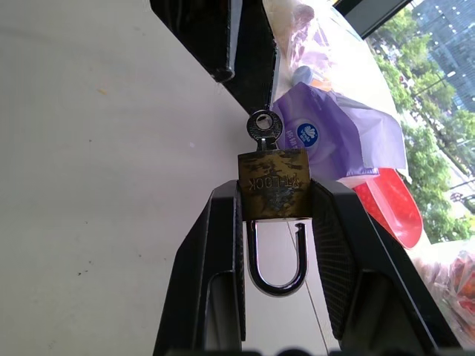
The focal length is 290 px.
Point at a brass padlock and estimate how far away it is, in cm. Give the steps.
Position in the image: (274, 176)
Edge pixels: (238, 166), (307, 163)
Apparent size = √((307 - 238)² + (166 - 163)²) = 69 px
Physical size ≈ 2.3 cm
Distance from the camera = focal length · physical size / apparent size = 290 · 2.3 / 69 = 9.7 cm
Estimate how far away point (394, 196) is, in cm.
38.8
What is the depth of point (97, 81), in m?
0.225
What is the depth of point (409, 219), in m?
0.372
